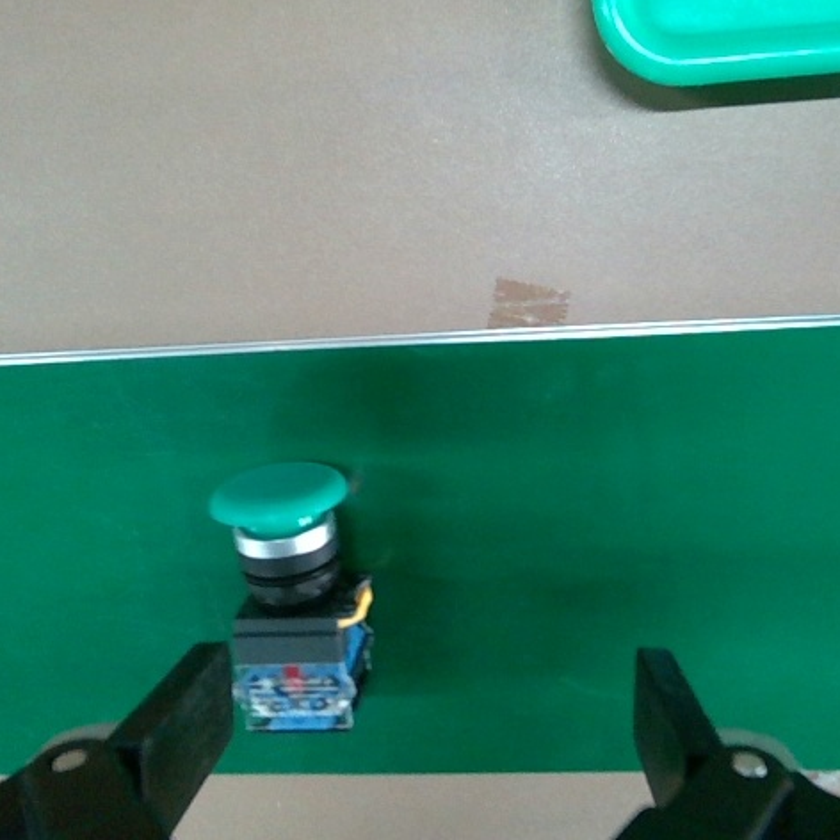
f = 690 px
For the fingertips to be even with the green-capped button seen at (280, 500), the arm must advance 37 mm.
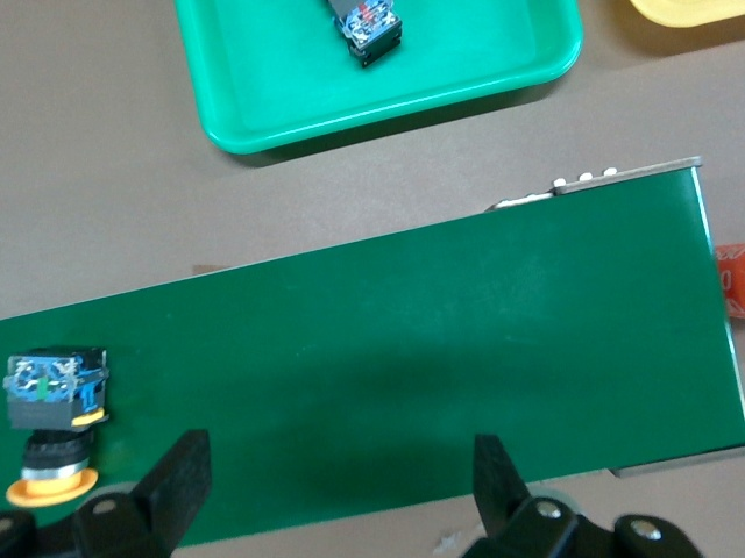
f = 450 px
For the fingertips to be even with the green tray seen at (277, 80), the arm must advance 177 mm.
